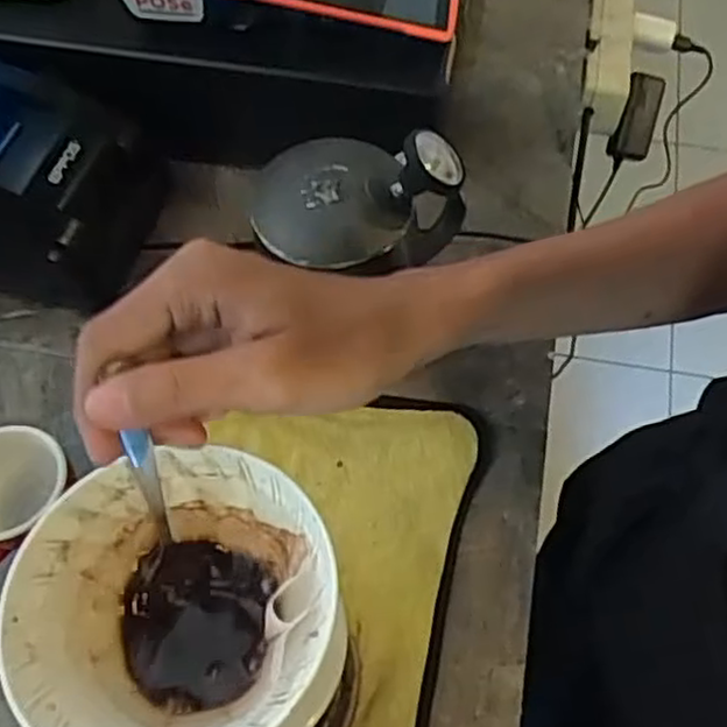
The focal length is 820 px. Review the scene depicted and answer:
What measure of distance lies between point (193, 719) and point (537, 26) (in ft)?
2.06

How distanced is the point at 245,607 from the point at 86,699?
0.06 m

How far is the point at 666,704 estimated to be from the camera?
378mm

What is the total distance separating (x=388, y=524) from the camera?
1.600ft

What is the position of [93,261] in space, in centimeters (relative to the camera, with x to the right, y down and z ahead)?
(-18.2, -7.0, 57.6)

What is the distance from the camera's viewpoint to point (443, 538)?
48.3cm

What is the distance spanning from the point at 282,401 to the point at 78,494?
94mm

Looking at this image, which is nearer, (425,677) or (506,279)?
(506,279)

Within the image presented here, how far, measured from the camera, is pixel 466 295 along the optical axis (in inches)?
12.37

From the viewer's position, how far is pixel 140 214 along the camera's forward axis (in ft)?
1.93

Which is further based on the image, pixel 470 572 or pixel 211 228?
pixel 211 228

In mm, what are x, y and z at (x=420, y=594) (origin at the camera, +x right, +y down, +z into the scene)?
(33, 131, 465)

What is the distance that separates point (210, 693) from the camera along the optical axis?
0.31 meters

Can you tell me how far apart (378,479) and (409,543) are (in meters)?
0.04

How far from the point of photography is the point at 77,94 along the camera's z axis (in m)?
0.57

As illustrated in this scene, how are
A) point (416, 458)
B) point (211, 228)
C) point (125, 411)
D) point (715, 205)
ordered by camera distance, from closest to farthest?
point (125, 411) → point (715, 205) → point (416, 458) → point (211, 228)

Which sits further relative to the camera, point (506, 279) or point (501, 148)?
point (501, 148)

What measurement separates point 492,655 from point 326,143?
29.9cm

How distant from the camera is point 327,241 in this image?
429 millimetres

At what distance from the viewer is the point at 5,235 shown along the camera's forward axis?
520 millimetres

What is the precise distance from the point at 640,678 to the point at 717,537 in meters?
0.12

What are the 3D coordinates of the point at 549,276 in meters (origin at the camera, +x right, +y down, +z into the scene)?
(0.078, -0.036, 0.335)

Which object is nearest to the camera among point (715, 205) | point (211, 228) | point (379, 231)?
point (715, 205)
